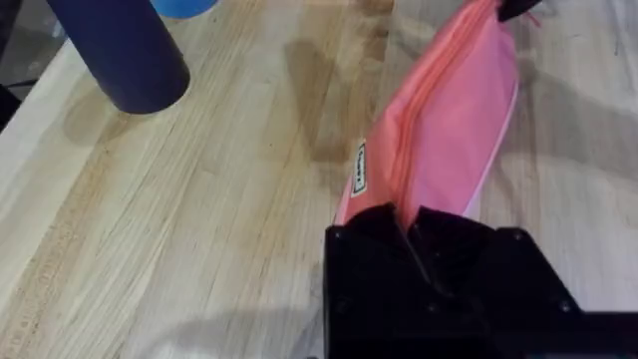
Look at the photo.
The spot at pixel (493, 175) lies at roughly 29.2 centimetres from the camera.
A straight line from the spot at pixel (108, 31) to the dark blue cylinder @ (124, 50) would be 1.7 centimetres long.
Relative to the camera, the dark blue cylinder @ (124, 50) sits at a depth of 27.3 centimetres.
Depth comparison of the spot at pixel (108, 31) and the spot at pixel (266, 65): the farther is the spot at pixel (266, 65).
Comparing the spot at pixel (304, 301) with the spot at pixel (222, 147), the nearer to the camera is the spot at pixel (304, 301).
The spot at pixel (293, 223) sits 27.5 centimetres from the camera.
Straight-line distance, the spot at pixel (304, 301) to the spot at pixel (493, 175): 18.0 centimetres.
